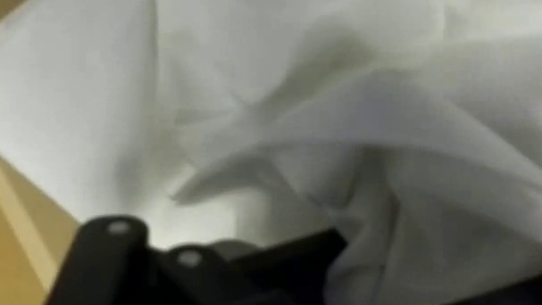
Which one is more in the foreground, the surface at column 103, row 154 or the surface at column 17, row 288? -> surface at column 103, row 154
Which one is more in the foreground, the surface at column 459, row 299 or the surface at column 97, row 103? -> surface at column 459, row 299
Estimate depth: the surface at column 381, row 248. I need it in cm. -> 12.8
